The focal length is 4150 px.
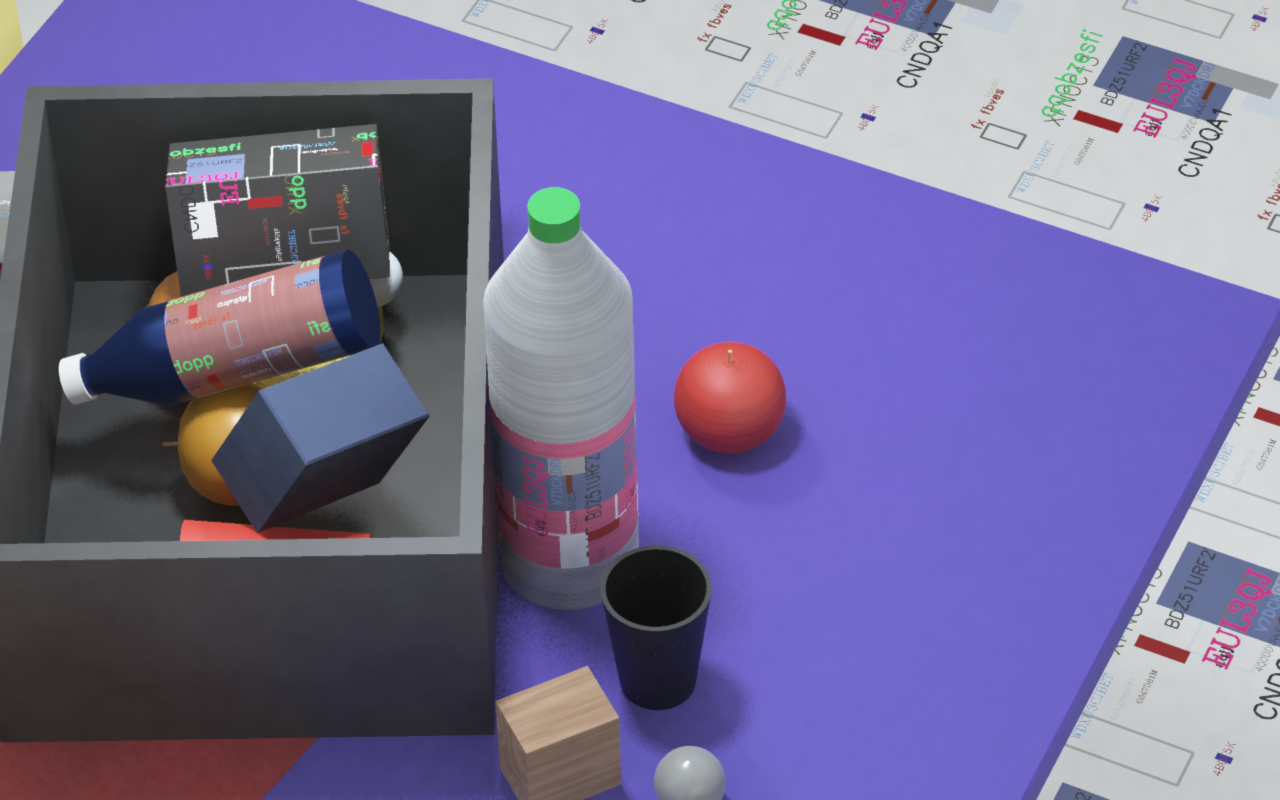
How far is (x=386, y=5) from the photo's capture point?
14.089ft

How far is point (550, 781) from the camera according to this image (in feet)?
8.074

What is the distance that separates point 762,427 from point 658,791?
287 millimetres

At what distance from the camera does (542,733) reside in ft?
8.008

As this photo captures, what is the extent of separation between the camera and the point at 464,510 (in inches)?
95.24

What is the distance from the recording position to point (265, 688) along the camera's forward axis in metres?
2.487

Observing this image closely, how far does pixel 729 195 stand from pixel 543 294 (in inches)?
17.74

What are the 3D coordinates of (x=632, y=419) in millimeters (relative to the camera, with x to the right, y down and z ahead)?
(-5, 12, 2506)

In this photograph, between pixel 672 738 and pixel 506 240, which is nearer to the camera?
pixel 672 738

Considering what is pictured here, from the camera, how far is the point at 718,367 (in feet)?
8.647

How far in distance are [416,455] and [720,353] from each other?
0.208 m

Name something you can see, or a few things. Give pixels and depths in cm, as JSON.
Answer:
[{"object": "cup", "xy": [656, 623], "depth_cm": 254.5}]

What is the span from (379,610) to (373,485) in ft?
0.597

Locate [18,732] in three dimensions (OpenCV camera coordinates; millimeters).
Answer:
(-377, 201, 2517)

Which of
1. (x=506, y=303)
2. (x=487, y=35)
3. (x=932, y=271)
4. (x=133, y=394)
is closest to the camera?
(x=506, y=303)

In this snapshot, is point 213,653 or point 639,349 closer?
point 213,653

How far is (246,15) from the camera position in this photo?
2.965m

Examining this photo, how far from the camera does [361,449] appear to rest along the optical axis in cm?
252.0
